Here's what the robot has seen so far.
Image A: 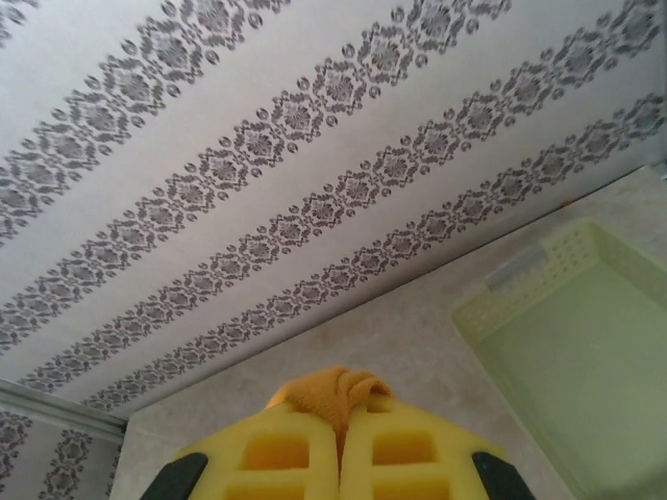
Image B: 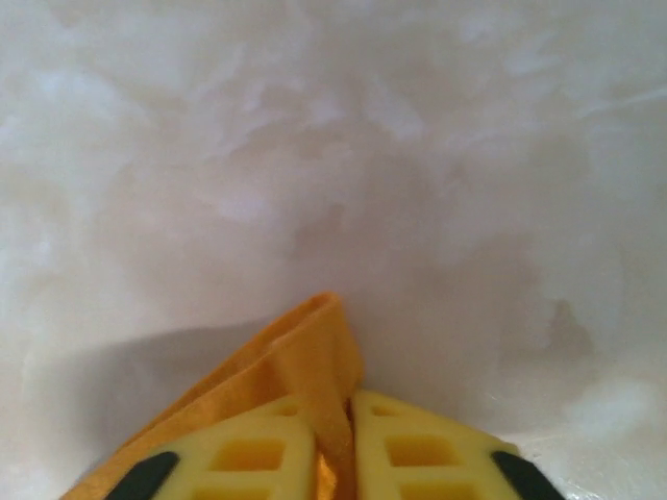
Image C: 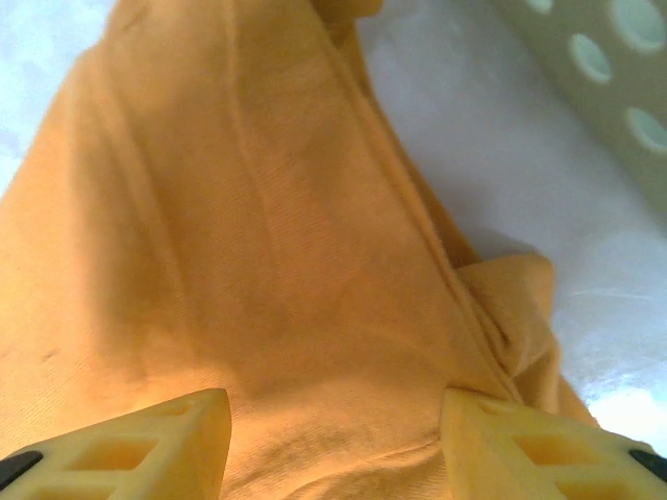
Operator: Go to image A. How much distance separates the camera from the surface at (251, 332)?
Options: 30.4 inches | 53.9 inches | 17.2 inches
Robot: 30.4 inches
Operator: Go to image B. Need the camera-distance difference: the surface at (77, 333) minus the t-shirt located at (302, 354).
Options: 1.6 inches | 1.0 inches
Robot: 1.0 inches
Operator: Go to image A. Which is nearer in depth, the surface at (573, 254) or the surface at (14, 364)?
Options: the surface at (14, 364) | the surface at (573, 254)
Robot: the surface at (573, 254)
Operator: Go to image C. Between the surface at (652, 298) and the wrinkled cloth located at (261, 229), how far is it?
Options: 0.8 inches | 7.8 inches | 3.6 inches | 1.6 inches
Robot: 3.6 inches
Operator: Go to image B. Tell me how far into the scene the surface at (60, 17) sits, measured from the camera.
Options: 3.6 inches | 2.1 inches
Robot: 3.6 inches
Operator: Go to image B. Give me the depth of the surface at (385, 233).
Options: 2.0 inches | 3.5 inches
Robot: 3.5 inches
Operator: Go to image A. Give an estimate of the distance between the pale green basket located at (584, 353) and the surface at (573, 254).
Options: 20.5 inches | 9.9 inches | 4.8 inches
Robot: 4.8 inches
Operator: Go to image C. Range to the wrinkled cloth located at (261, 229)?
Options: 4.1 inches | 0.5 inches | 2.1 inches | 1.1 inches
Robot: 4.1 inches
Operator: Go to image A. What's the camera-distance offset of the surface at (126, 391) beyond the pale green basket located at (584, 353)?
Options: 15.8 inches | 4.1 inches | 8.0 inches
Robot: 15.8 inches
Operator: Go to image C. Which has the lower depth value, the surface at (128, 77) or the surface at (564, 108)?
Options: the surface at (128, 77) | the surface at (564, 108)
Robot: the surface at (564, 108)
